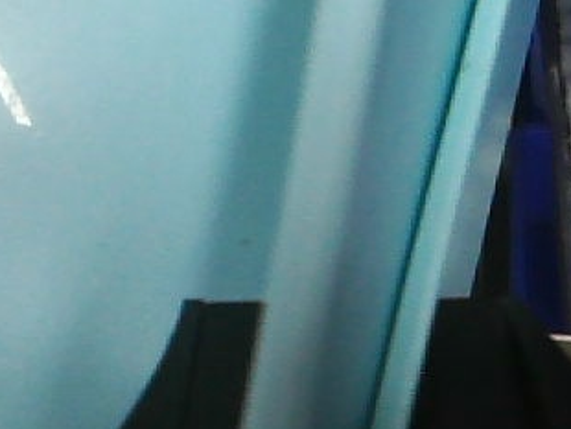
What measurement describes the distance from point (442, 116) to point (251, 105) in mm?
82

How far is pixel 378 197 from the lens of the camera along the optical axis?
0.351 ft

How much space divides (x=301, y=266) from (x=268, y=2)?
0.325 ft

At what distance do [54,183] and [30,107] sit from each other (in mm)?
17

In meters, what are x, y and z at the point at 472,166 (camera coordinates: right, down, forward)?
(0.025, -0.006, 0.120)

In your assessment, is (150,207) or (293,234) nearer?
(293,234)

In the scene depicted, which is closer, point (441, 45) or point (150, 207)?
point (441, 45)

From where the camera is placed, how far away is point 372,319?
4.07 inches

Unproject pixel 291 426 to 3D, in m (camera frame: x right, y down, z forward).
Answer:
(0.001, 0.023, 0.104)

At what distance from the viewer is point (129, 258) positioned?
0.660 feet

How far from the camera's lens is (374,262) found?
105 mm

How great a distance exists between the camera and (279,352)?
10.5 centimetres

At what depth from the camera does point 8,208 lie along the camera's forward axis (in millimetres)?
207

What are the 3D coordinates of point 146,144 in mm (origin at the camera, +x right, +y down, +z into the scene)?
(-30, -15, 197)

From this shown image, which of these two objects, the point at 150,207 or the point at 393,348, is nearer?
the point at 393,348

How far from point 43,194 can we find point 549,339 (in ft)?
0.432

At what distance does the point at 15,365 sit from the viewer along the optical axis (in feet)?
0.699

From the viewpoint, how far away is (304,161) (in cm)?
10.4

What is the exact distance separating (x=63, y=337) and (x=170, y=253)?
0.104 ft

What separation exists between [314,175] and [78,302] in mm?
115

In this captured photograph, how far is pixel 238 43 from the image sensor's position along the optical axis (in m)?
0.192
